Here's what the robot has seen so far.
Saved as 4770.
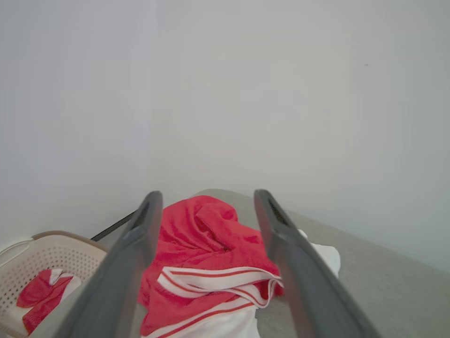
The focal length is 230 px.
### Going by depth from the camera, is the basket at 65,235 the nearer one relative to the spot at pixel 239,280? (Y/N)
N

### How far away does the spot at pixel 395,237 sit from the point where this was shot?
That's 23.6 inches.

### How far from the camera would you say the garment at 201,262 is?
It's about 11.0 inches away.

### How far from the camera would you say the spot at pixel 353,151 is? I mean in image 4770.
About 22.2 inches.

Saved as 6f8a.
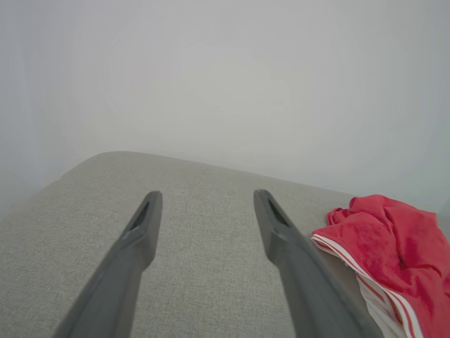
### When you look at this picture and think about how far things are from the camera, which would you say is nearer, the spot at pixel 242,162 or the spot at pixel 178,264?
Going with the spot at pixel 178,264.

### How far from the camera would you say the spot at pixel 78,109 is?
Close to 24.4 inches.

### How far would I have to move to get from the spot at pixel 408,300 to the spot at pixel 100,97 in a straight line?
Looks like 28.4 inches.

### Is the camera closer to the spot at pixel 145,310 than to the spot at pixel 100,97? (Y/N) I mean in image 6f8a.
Y

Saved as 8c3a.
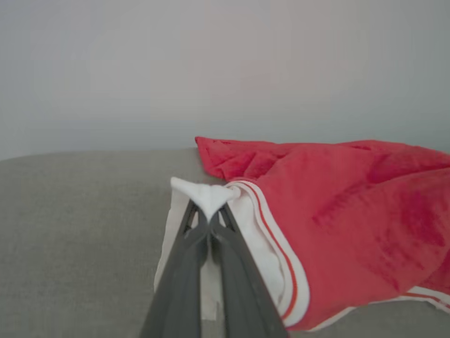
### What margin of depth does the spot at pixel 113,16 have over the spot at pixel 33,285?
Close to 2.8 inches.

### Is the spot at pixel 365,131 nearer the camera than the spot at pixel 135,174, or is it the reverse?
Looks like the spot at pixel 135,174.

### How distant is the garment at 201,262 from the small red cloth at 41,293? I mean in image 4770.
I'd say 20.8 inches.

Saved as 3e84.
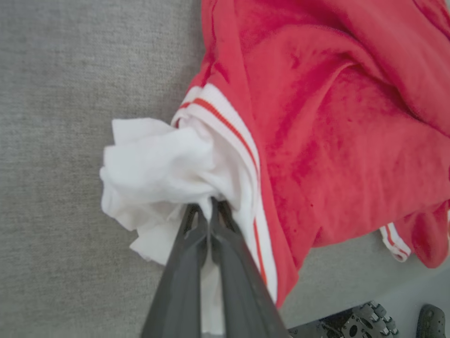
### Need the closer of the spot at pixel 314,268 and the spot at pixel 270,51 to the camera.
The spot at pixel 270,51 is closer to the camera.

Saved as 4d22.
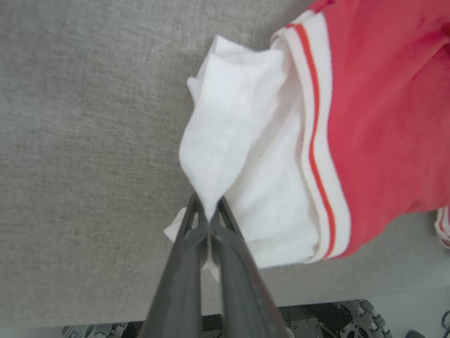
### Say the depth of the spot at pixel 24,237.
Somewhere near 3.5 inches.

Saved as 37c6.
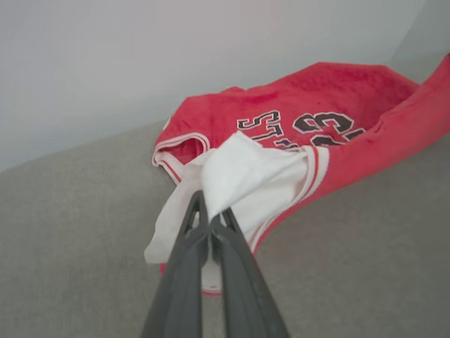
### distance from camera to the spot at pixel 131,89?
That's 15.4 inches.

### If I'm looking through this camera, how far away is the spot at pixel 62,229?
The camera is 10.2 inches from the spot at pixel 62,229.

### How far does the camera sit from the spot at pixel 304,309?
Close to 8.1 inches.

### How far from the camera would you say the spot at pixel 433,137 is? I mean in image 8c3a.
It's about 19.8 inches away.

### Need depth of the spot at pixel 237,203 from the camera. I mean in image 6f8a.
About 15.5 inches from the camera.

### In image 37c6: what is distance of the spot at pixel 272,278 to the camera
Roughly 8.6 inches.

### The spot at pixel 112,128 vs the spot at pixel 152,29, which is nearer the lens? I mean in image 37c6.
The spot at pixel 152,29 is closer.

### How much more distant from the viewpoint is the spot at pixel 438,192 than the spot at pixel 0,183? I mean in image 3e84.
About 3.5 inches further away.

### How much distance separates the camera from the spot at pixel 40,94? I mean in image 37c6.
Looks like 13.5 inches.

